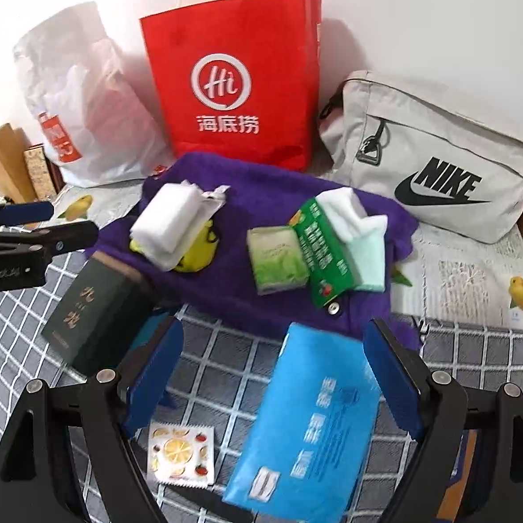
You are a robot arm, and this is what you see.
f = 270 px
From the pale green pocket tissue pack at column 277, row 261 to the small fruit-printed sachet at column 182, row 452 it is 217 millimeters.
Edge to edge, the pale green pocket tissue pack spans 55 millimeters.
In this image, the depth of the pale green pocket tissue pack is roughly 288 millimeters.
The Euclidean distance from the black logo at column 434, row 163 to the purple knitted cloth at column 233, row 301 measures 292 millimeters.
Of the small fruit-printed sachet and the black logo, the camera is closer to the small fruit-printed sachet.
